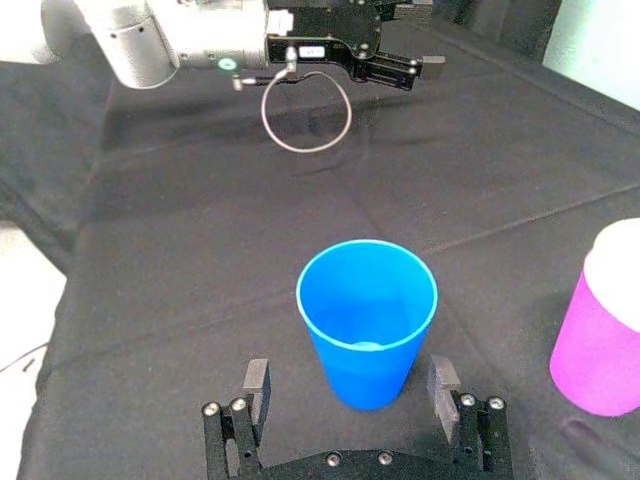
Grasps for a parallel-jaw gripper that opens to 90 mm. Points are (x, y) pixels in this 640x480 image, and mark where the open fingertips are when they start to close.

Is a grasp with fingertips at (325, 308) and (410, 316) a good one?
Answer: No

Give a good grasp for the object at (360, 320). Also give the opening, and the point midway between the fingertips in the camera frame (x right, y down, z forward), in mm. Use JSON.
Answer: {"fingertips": [[281, 324], [451, 328]], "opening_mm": 85, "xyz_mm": [21, 41, 199]}

